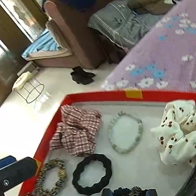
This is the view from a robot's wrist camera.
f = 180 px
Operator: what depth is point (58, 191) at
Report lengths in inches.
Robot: 8.9in.
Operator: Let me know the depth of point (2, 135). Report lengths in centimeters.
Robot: 231.7cm.
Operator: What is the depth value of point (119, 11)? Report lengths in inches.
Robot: 61.5in.
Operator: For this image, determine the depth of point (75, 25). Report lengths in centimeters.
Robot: 164.8cm.
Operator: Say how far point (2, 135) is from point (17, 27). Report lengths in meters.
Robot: 2.018m.
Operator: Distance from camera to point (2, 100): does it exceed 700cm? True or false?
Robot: False.
